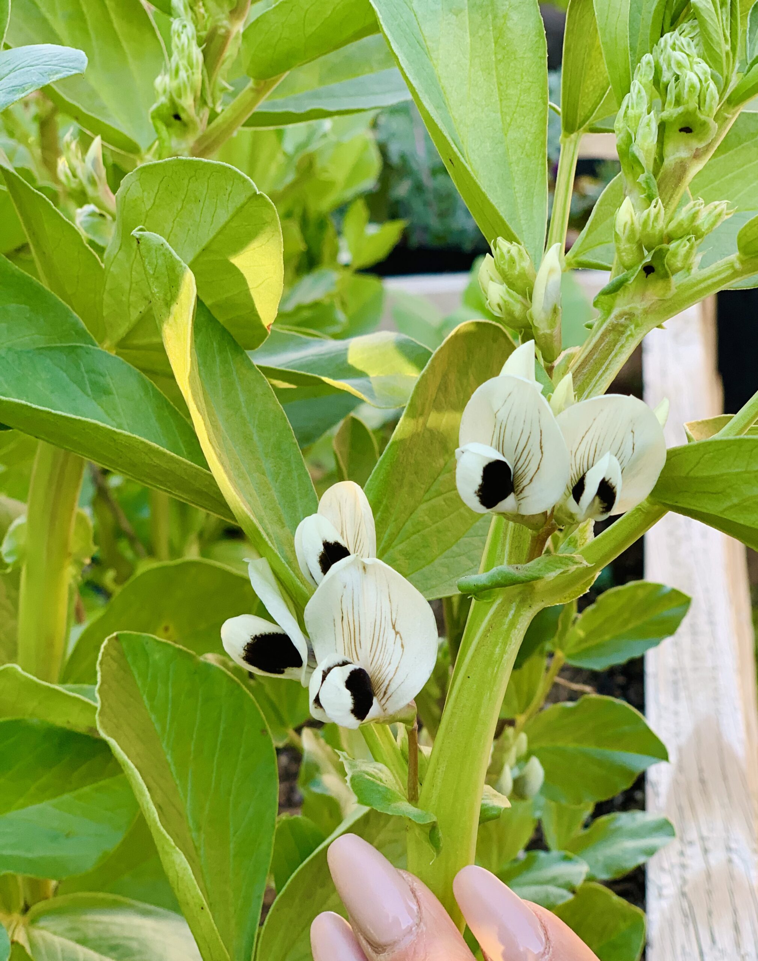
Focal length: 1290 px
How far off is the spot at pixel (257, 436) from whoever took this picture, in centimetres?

20.5 centimeters.

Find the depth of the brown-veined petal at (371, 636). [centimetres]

17.9 centimeters.

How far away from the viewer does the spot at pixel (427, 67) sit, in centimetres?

19.9 centimeters.

